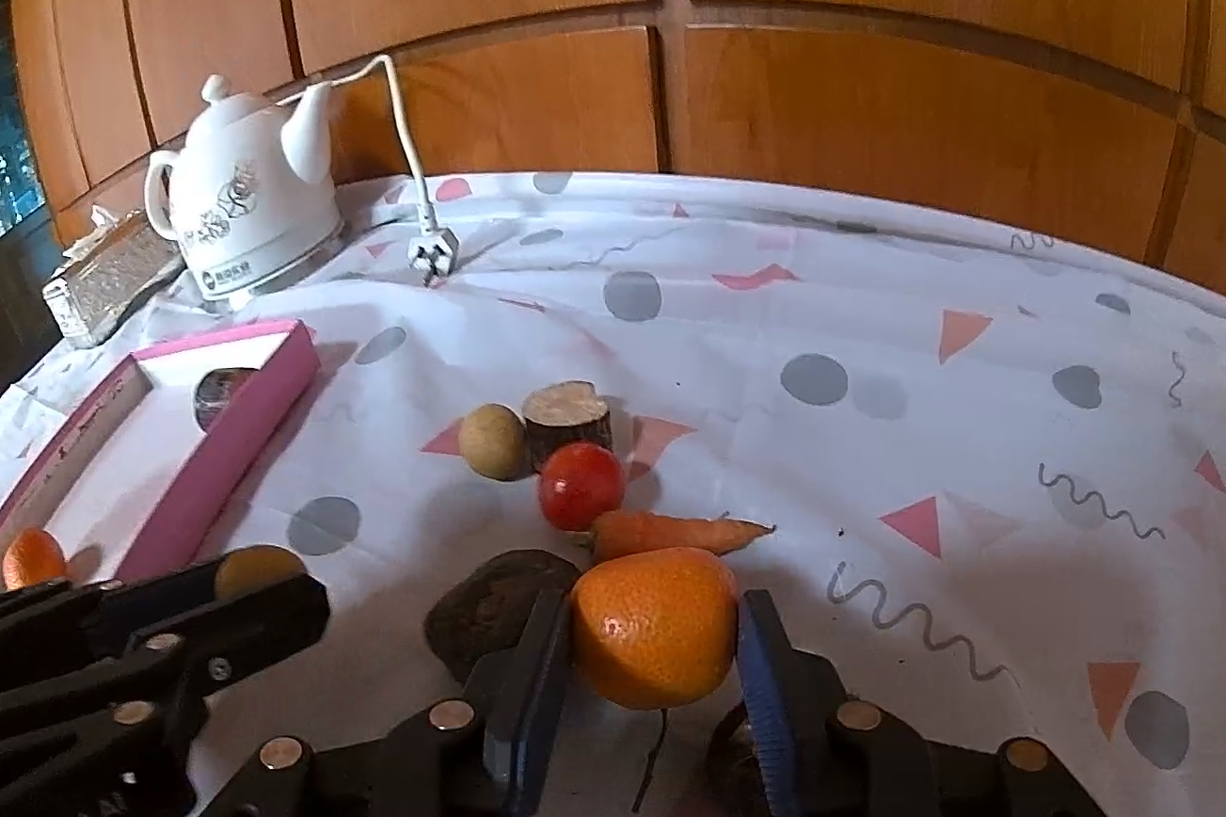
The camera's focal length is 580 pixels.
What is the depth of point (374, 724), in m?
0.138
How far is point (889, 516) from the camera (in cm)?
19.4
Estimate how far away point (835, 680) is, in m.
0.089
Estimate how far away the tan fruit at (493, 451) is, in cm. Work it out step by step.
Physical size ≈ 2.9 cm
Opposite edges: (486, 404), (498, 480)
Size in pixels = √((498 - 486)² + (480 - 404)²) = 77 px
Depth = focal length × physical size / size in pixels = 580 × 2.9 / 77 = 21.8 cm
